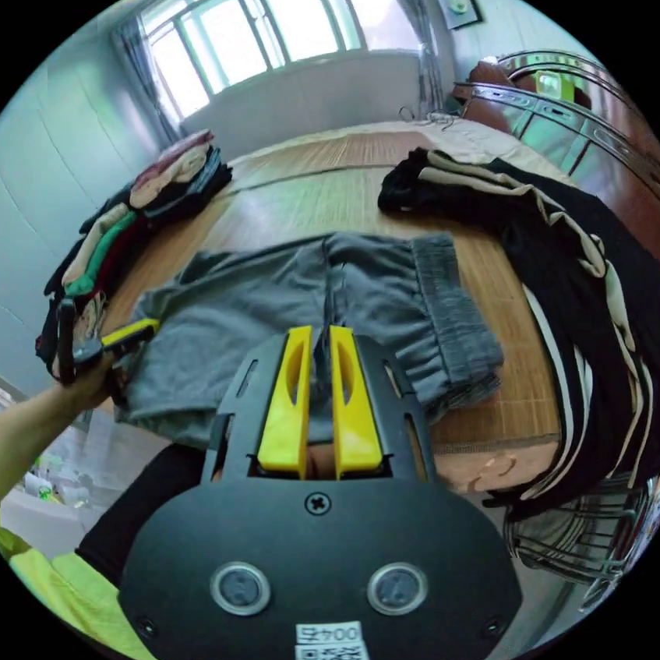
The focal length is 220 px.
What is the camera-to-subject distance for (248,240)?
49.0 cm

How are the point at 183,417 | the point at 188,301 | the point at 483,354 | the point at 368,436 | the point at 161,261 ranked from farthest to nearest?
the point at 161,261 > the point at 188,301 > the point at 183,417 > the point at 483,354 > the point at 368,436

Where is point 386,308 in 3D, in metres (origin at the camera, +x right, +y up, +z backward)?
(0.063, 0.025, -0.237)

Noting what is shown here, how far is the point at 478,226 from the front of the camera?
0.359 m

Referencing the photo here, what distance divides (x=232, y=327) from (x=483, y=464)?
1.252ft

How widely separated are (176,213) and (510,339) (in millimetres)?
1168

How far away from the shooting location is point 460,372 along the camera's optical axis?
0.594 feet

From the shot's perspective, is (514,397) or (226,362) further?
(226,362)

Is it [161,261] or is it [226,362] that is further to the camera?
[161,261]

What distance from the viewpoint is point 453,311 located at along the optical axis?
0.729 feet

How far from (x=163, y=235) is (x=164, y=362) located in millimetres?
783

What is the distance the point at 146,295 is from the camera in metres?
0.421

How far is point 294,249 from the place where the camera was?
1.134 feet

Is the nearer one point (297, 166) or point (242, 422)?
point (242, 422)

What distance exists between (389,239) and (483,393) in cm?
24.4

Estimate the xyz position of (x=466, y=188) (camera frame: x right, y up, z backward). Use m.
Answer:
(0.274, 0.286, -0.337)

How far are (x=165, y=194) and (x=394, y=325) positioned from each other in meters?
1.028

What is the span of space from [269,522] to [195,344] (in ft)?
1.148

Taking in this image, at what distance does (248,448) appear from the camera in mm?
60

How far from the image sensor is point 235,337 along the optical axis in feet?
1.007

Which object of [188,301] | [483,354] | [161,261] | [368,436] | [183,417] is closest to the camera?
[368,436]

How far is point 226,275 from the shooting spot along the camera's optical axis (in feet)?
1.203

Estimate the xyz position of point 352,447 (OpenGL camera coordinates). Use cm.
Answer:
(0.7, -3.7, -6.2)
